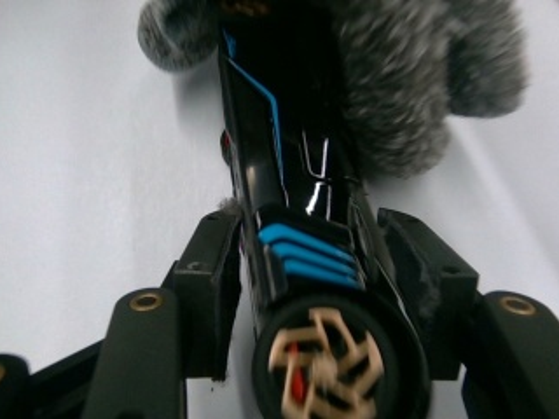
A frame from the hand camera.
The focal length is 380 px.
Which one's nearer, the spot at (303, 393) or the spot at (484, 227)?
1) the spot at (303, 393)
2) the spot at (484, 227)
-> 1
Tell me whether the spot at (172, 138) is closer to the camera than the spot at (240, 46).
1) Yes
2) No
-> 2
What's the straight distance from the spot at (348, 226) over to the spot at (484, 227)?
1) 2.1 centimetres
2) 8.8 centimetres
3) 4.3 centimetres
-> 2
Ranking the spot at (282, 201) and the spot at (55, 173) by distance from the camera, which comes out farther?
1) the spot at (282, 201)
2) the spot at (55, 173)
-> 2
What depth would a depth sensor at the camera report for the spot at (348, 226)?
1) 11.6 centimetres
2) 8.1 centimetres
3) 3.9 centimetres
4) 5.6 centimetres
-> 2
